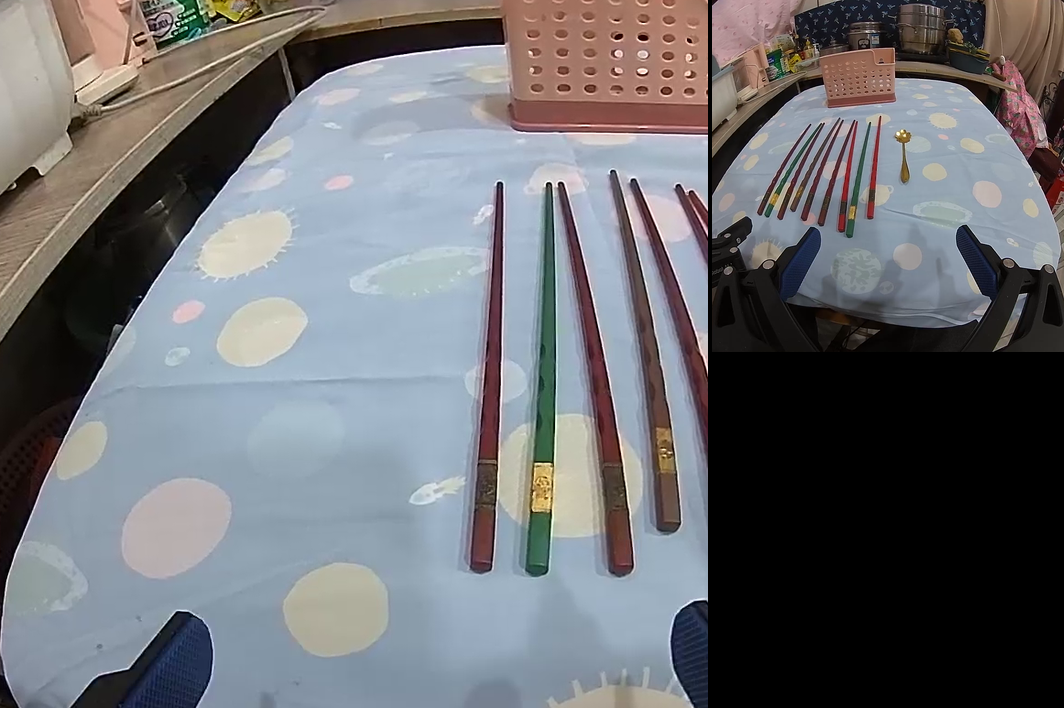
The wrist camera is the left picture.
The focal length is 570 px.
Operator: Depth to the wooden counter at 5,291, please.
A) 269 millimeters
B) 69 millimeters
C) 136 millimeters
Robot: A
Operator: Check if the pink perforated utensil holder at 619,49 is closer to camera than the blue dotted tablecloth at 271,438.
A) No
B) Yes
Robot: A
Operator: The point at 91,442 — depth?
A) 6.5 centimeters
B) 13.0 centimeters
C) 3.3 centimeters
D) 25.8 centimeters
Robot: D
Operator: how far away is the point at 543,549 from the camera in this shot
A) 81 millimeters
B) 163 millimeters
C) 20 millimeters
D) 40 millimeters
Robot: B
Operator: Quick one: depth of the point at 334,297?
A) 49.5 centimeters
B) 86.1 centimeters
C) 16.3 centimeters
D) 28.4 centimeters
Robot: D
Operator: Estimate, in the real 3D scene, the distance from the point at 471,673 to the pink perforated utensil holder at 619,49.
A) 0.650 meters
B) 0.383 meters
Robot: B
